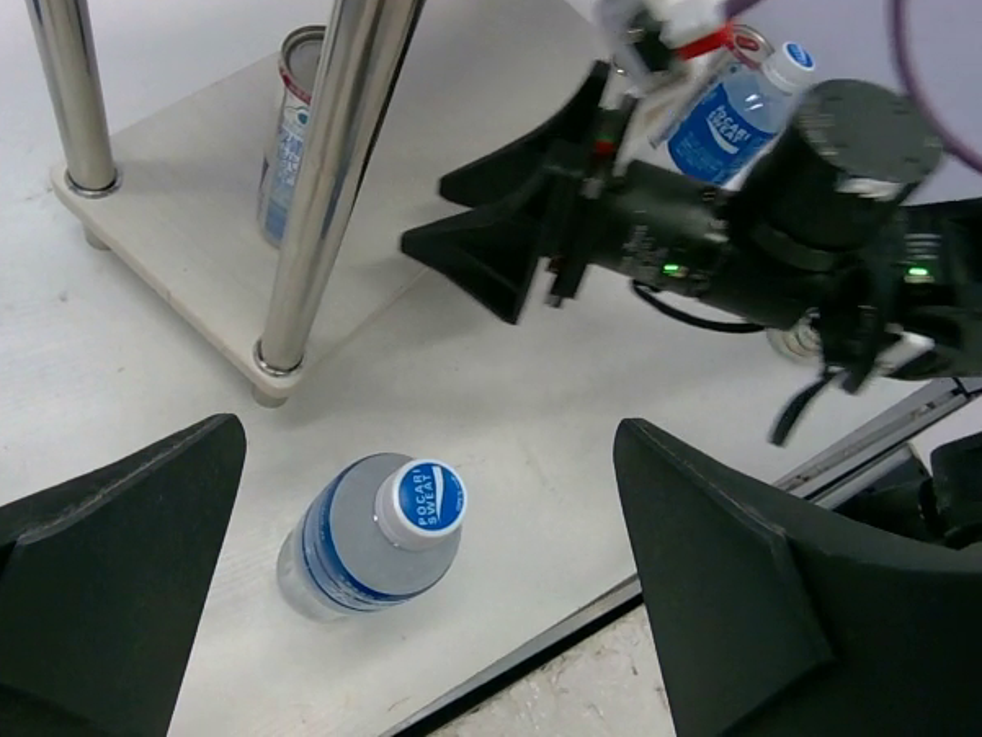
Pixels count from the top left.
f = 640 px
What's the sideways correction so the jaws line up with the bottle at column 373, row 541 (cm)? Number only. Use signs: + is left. 2.5
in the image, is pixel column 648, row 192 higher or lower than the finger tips higher
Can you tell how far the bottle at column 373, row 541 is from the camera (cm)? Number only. 24.3
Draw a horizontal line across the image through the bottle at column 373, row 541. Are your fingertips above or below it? above
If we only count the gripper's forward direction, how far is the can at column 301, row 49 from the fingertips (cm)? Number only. 22.2
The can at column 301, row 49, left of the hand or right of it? left
